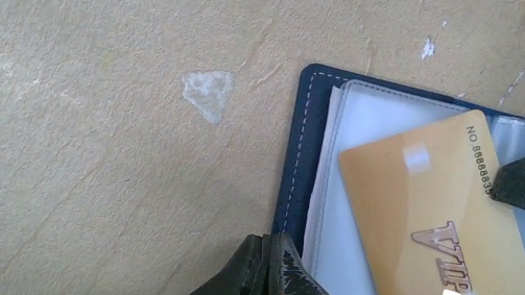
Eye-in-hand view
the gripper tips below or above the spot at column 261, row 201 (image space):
below
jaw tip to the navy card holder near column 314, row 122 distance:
0.045 m
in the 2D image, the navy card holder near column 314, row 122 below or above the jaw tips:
above
